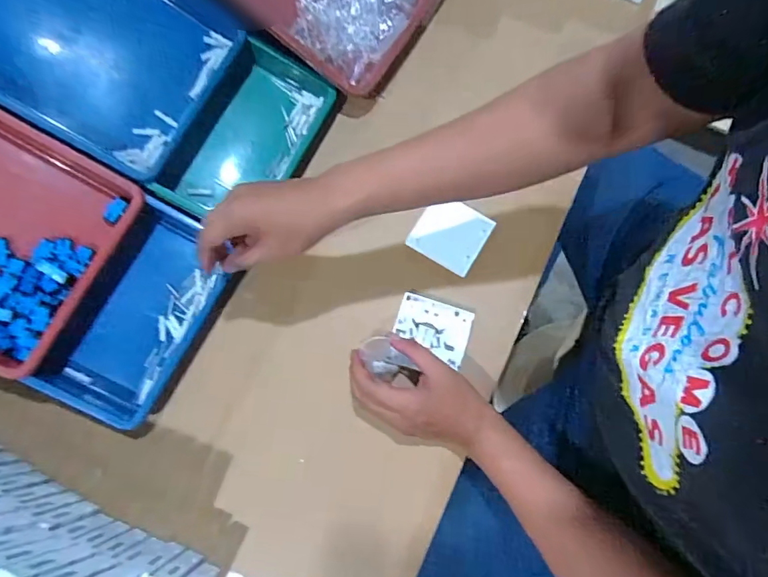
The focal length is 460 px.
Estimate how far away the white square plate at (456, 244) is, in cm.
58.9
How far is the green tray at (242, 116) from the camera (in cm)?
59.1
